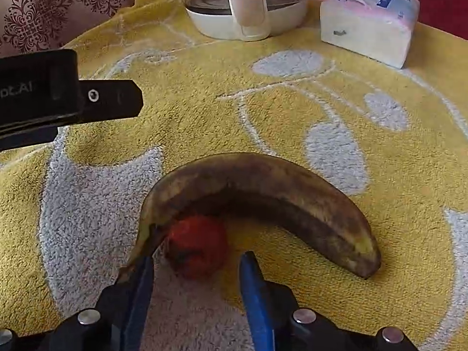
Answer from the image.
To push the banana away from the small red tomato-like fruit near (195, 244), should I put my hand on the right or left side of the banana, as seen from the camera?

left

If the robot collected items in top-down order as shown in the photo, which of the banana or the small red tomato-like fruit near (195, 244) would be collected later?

the small red tomato-like fruit

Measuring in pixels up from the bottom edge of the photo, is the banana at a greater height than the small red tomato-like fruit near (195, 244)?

yes

